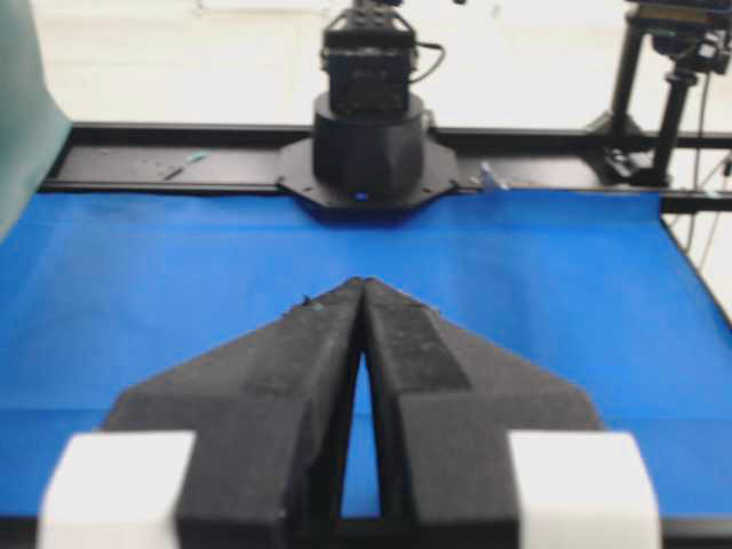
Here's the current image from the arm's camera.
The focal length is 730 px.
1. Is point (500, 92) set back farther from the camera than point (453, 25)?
No.
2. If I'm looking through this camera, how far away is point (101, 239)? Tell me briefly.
Estimated at 73cm.
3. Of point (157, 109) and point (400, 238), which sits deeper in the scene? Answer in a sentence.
Point (157, 109) is further.
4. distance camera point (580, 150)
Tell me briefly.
Looks like 93cm.
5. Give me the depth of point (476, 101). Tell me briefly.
229cm, roughly.
